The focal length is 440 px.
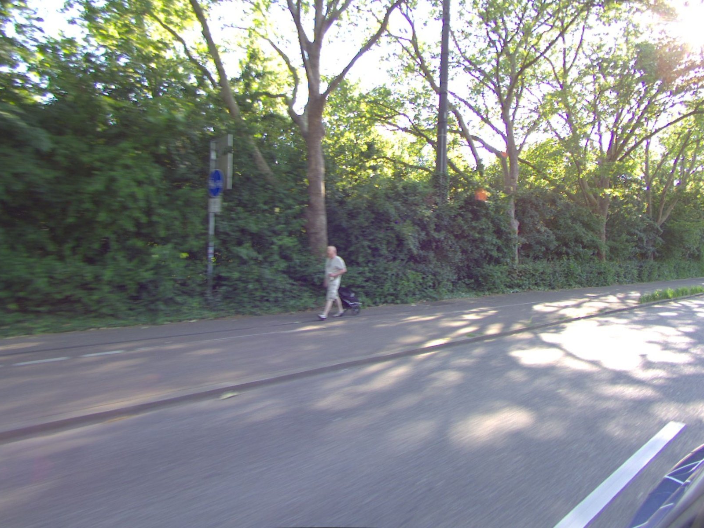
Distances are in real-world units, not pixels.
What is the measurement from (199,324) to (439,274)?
376 inches

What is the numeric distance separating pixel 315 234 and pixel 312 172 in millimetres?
1641

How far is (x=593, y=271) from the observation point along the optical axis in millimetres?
24478

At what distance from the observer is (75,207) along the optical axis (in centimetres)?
760

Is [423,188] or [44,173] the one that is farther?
[423,188]

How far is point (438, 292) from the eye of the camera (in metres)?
14.7

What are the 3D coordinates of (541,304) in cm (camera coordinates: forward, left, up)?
(1430, -604, -123)

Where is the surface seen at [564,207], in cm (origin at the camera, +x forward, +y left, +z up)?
(2197, -1038, 267)

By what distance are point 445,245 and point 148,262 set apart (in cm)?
1068

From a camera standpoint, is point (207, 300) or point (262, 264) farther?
point (262, 264)

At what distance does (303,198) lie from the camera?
39.4 feet

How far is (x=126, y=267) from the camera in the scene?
8.34m

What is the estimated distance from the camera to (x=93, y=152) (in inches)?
322

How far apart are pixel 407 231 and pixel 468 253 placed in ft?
14.7

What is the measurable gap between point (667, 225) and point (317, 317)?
35.8 m

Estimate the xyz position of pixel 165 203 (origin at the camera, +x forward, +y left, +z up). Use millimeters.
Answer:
(9209, 4021, 1243)

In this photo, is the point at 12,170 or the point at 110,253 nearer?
the point at 12,170

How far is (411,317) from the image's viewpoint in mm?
10504

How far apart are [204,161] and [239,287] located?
345 centimetres

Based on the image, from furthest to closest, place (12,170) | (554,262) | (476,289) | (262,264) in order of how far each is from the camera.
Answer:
(554,262) → (476,289) → (262,264) → (12,170)

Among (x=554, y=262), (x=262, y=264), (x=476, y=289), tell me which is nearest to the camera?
(x=262, y=264)

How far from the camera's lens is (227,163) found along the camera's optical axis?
10920 millimetres

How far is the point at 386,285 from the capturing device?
1291cm
